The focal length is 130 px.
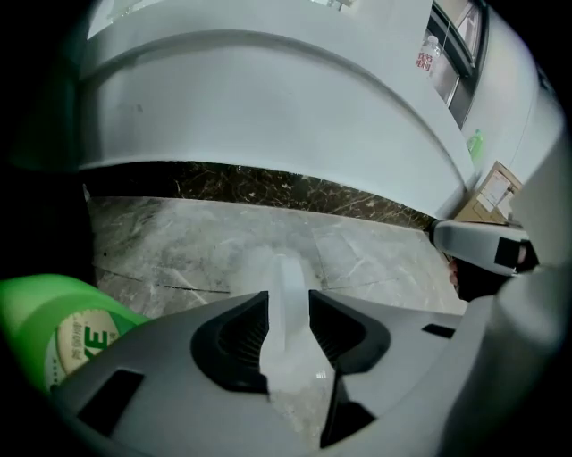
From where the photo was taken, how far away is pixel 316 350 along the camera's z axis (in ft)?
0.49

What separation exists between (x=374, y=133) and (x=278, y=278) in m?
0.35

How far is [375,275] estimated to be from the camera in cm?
26.6

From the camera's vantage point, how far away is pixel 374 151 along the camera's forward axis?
25.9cm

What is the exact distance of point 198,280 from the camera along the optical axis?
173 mm

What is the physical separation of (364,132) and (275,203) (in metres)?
0.26

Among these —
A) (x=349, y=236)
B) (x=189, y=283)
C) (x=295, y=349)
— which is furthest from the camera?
(x=349, y=236)

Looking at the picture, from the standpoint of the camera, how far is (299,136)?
0.23 meters

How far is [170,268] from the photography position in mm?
169

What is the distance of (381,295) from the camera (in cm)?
23.2

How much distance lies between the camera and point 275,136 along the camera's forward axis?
0.740 ft

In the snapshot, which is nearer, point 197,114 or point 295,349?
point 295,349

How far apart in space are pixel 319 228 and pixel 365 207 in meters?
0.18

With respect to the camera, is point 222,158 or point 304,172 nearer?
point 222,158

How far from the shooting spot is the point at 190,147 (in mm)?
211

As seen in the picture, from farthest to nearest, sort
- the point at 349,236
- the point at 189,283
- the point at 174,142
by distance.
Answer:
1. the point at 349,236
2. the point at 174,142
3. the point at 189,283

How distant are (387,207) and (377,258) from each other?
0.19 meters

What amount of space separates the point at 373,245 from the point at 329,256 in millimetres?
162

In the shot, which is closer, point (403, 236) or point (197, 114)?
point (197, 114)

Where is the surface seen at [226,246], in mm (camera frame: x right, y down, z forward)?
(-106, 36, 225)

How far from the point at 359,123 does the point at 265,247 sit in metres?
0.31

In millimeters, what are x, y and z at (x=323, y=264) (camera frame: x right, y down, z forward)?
(71, 74, 252)

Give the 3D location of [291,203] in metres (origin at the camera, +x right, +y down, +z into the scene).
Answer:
(0.012, -0.058, 0.328)
